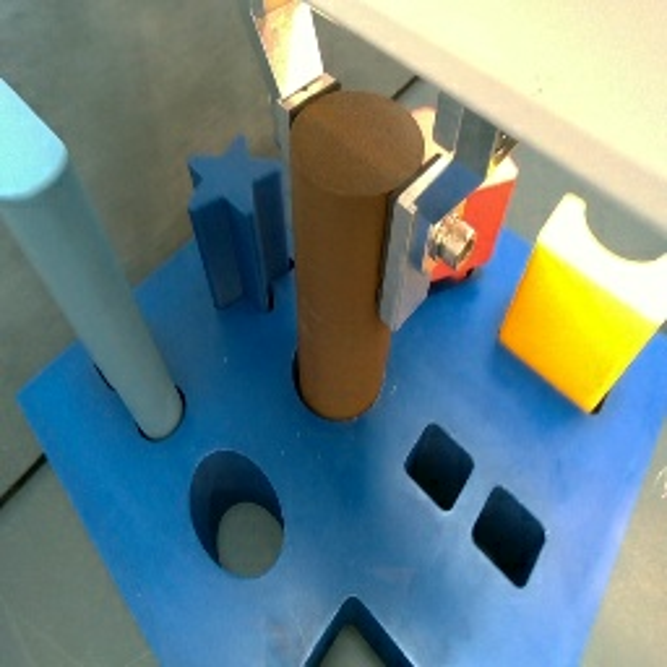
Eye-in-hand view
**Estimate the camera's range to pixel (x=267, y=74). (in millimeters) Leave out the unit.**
124

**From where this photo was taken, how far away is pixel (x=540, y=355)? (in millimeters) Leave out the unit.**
184

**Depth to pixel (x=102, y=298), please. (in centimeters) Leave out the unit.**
12.7

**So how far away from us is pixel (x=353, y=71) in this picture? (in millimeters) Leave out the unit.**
348

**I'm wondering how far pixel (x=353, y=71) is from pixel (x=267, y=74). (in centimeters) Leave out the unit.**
25.4

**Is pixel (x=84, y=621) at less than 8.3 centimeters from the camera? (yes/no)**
No

